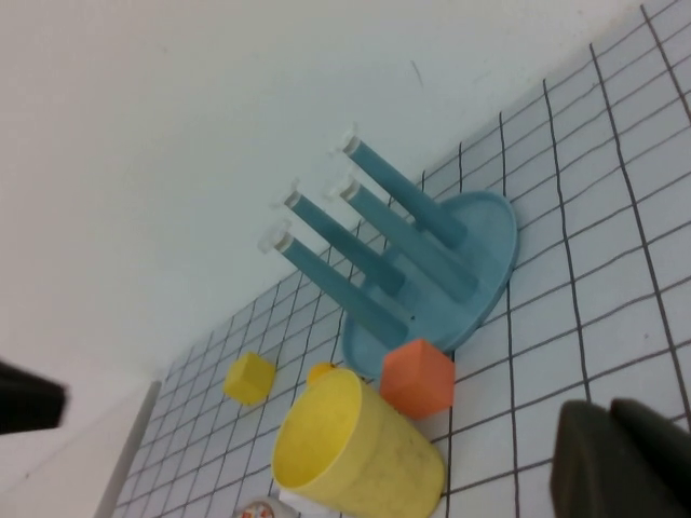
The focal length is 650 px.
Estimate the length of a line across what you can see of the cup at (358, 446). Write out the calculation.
Real size ≈ 9.5 cm
Edge pixels: (286, 417), (444, 481)
Apparent size = √((444 − 286)² + (481 − 417)²) = 170 px
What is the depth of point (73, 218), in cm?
69.9
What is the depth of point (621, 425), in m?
0.101
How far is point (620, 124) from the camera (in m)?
0.426
